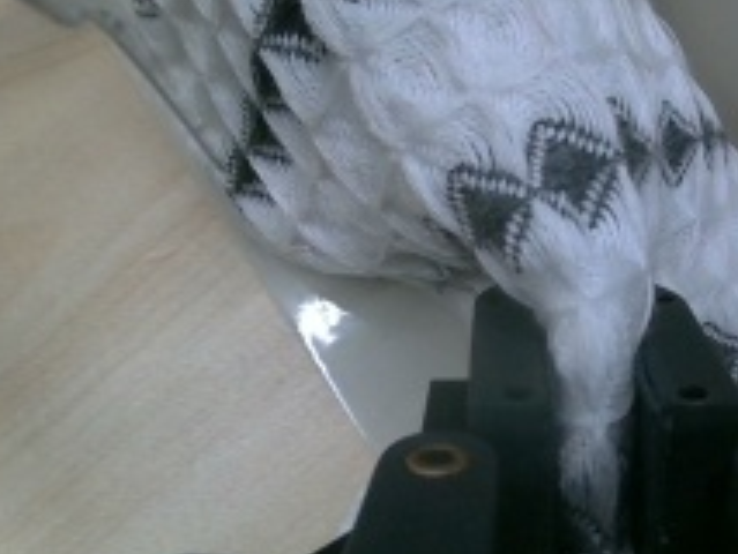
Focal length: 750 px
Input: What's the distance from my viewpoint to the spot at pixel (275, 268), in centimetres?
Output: approximately 13.6 centimetres
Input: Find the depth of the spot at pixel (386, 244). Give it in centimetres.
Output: approximately 9.5 centimetres
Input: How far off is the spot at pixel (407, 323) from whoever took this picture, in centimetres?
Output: approximately 12.8 centimetres
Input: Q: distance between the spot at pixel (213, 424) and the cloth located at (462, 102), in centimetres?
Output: approximately 7.6 centimetres
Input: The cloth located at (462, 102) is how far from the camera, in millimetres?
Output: approximately 78 millimetres
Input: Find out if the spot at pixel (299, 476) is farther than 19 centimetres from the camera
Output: no
